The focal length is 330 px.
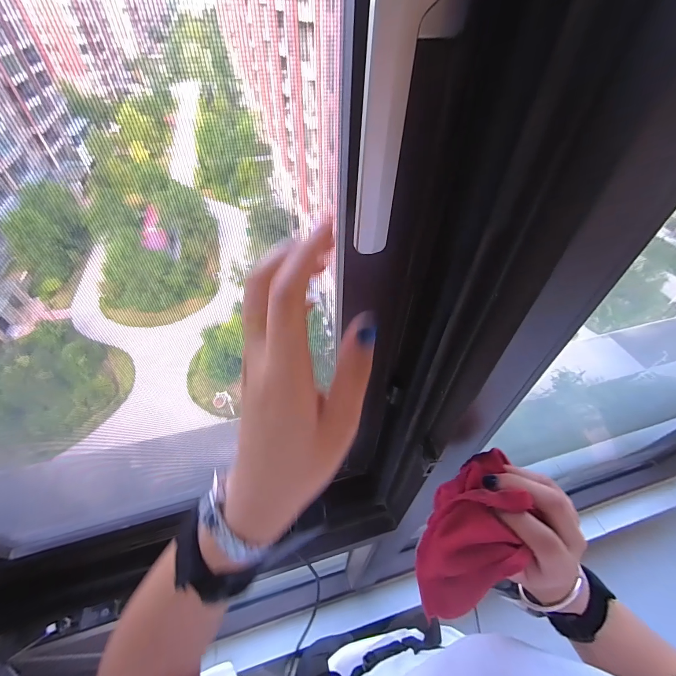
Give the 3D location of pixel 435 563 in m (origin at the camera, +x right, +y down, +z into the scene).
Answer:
(0.070, 0.162, 0.235)

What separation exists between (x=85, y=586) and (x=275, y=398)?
57.4cm

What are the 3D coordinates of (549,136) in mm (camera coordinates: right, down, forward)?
(91, -87, 142)

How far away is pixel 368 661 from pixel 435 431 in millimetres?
363

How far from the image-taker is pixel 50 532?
467mm

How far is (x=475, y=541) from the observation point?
0.743 feet

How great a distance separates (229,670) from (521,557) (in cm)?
125.4

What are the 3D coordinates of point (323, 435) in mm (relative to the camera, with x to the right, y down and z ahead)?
(-7, 46, 154)

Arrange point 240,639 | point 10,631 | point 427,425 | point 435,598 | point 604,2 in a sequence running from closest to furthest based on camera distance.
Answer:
point 604,2 < point 435,598 < point 427,425 < point 10,631 < point 240,639

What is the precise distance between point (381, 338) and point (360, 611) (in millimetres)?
1227

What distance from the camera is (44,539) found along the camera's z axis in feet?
1.500

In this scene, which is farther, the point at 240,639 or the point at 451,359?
the point at 240,639

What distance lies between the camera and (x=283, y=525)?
0.180 metres

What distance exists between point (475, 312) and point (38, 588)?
0.662 metres

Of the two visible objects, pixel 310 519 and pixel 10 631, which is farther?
pixel 10 631

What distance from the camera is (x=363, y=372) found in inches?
6.20

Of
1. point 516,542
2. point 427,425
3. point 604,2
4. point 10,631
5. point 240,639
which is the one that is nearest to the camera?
point 604,2

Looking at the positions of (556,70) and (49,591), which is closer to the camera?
(556,70)

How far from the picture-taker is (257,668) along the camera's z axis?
1063 millimetres

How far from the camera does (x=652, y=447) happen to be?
167.6 cm

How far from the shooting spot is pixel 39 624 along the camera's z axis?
1.448ft

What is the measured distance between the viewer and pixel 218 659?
1.018 meters

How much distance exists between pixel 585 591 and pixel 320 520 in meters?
0.251
